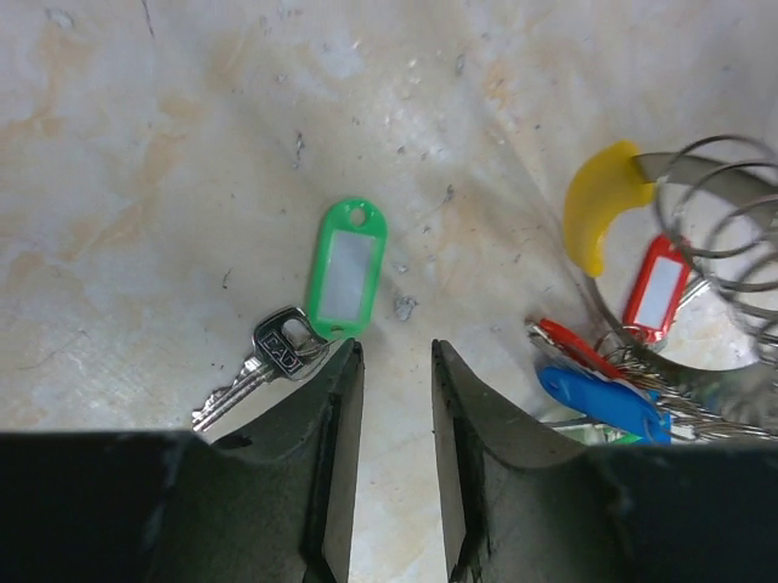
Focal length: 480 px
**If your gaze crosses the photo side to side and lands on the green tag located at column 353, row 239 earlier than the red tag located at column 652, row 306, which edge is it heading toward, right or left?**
right

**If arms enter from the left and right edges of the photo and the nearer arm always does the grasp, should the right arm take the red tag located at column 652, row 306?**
yes

